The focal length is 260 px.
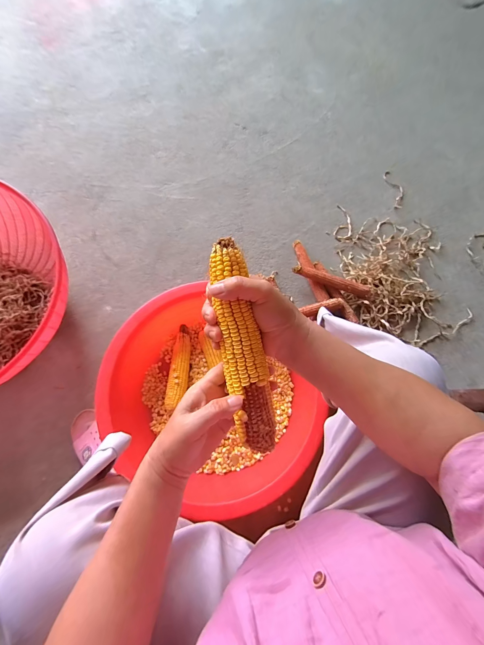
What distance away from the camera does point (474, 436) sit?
0.24 metres

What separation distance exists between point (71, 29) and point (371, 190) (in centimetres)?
145.6

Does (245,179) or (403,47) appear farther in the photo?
(403,47)

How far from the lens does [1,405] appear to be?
2.239ft

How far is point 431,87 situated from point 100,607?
1.66 m

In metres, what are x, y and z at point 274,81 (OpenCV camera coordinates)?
(0.134, -1.006, 1.089)

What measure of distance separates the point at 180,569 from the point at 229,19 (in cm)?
185.7

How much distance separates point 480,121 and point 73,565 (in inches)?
67.24

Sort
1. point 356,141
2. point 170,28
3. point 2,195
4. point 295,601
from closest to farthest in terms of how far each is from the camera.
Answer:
point 295,601 < point 2,195 < point 356,141 < point 170,28

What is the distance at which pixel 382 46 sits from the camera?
3.656 ft

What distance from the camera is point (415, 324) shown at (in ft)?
2.67

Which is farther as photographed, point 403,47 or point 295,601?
point 403,47

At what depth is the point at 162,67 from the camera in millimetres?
1098

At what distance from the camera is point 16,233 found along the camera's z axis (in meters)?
0.78

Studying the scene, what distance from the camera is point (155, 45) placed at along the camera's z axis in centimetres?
112.6

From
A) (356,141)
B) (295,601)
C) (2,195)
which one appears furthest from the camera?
(356,141)

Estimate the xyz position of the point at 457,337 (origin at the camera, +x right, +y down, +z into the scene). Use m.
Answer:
(0.675, 0.047, 0.819)

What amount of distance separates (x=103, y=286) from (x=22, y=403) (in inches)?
14.95

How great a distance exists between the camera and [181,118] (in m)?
1.02

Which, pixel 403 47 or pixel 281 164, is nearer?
pixel 281 164

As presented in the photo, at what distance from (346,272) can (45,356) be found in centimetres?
93.6

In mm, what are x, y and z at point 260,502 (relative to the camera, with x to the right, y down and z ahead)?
(38, 369, 536)

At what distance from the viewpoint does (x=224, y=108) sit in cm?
104.2
